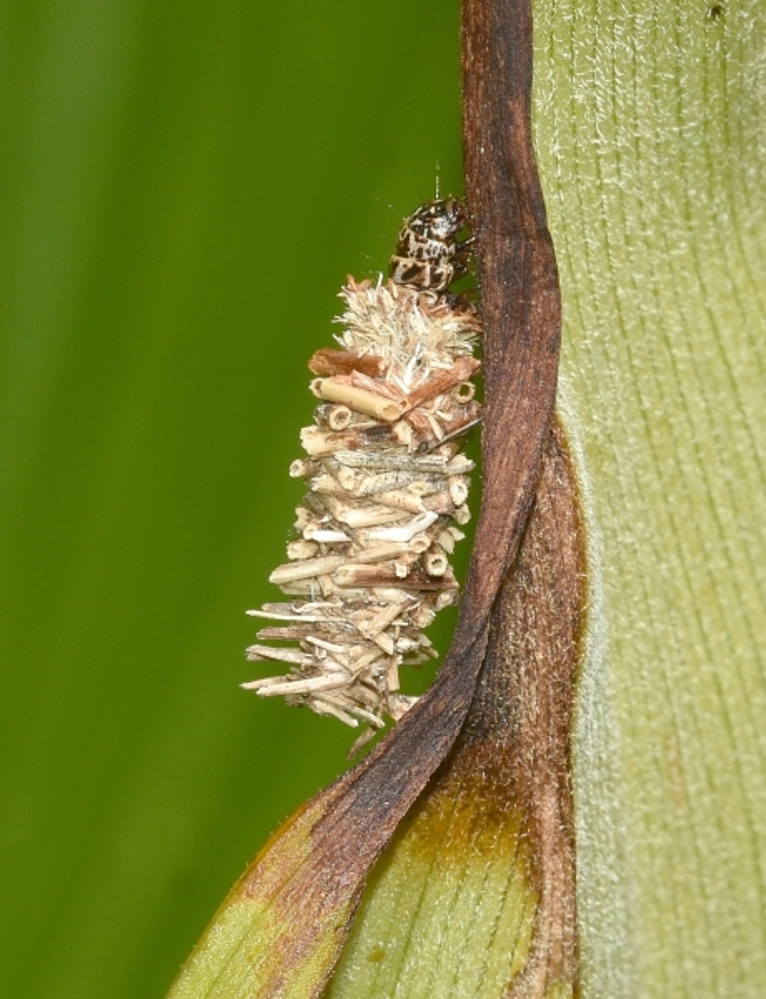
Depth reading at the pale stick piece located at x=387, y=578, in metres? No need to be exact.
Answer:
The camera is 0.08 m from the pale stick piece located at x=387, y=578.
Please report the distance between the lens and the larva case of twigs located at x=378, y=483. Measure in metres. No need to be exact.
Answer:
It's roughly 0.08 m from the lens.
